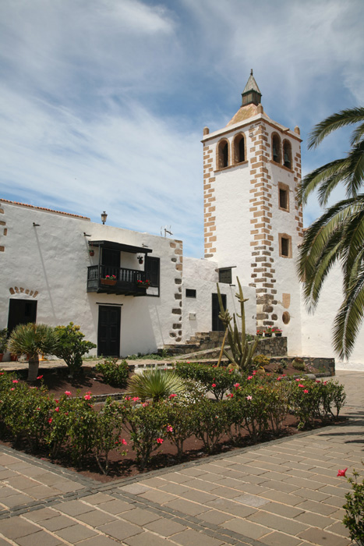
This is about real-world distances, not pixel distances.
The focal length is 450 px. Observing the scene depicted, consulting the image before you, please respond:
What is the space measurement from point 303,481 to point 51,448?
3.52 m

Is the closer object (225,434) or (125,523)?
(125,523)

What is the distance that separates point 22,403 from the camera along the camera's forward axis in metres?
6.38

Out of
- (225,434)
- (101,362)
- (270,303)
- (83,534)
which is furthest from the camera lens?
(270,303)

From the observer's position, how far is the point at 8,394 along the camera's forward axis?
7035 mm

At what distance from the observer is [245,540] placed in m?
3.68

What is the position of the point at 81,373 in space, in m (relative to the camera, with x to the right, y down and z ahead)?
(-2.70, 2.69, 12.05)

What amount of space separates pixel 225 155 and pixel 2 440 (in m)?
21.4

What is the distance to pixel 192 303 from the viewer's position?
2022 cm

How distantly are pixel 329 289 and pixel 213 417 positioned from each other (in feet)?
58.6

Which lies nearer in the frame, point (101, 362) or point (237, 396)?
point (237, 396)

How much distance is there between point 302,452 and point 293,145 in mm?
22121

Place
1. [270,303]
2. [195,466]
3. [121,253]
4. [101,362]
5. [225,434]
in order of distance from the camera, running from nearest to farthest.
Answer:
[195,466]
[225,434]
[101,362]
[121,253]
[270,303]

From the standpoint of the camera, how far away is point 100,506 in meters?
4.35

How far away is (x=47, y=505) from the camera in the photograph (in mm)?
4367

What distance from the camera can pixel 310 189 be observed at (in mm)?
8961

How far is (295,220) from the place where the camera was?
25.0 metres

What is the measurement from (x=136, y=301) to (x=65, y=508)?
44.9ft

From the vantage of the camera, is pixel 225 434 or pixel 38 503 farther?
pixel 225 434

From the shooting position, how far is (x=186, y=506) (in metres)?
4.39

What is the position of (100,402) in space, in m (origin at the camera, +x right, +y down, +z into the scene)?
(-1.92, 3.06, 10.66)

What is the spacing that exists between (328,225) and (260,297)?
14.3 meters

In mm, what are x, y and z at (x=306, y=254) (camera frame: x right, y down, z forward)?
(2461, -361, 8859)
